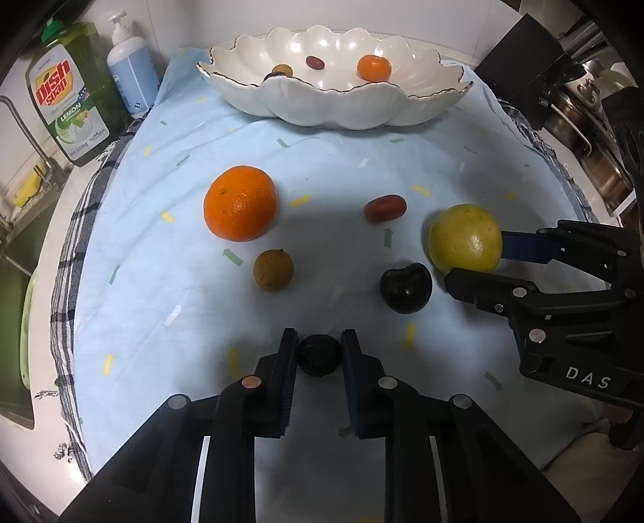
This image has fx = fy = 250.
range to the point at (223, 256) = 14.3 cm.
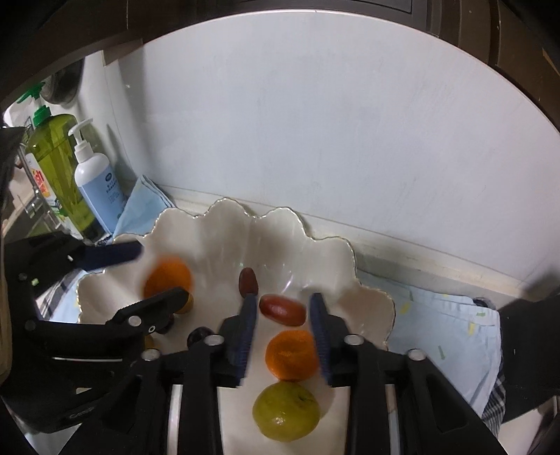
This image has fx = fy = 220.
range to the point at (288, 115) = 14.3 cm.
